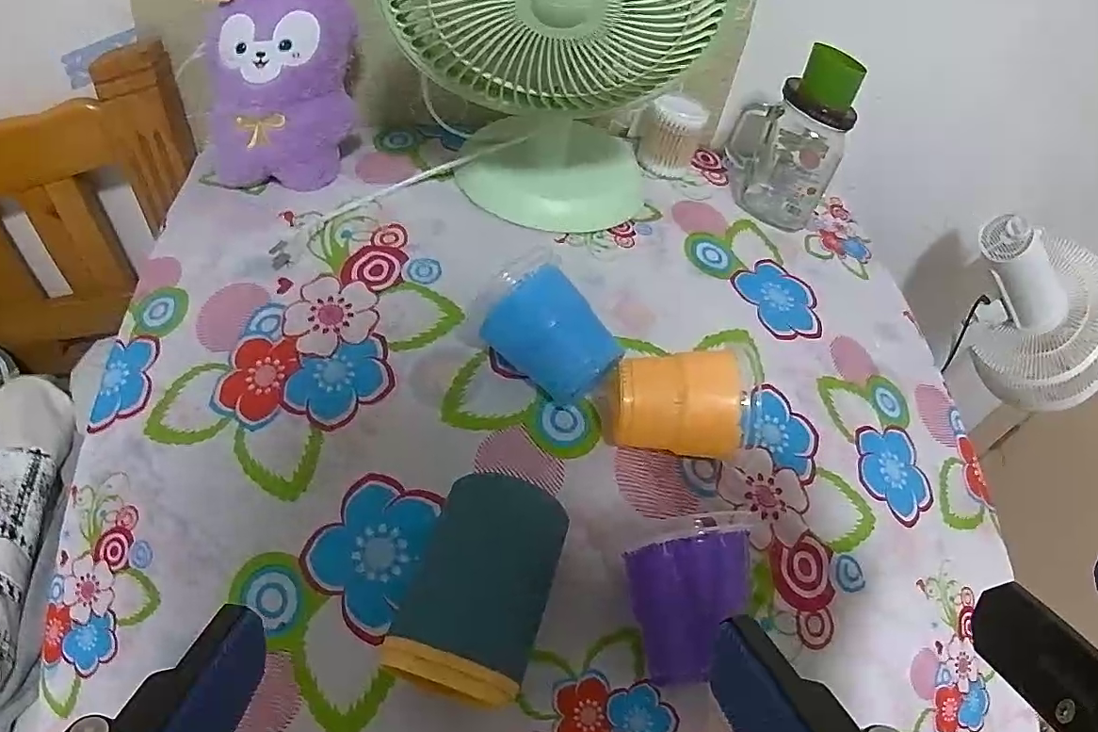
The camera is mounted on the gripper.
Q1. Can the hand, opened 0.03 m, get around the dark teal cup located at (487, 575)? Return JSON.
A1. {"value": false}

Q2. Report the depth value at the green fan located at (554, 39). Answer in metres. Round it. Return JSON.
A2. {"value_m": 0.27}

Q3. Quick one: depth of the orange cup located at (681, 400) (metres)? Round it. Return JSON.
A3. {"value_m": 0.31}

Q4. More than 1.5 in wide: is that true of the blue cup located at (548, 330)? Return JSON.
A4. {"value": true}

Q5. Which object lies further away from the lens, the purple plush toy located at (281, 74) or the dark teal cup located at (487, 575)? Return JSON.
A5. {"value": "purple plush toy"}

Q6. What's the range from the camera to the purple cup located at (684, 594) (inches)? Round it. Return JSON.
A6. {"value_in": 10}

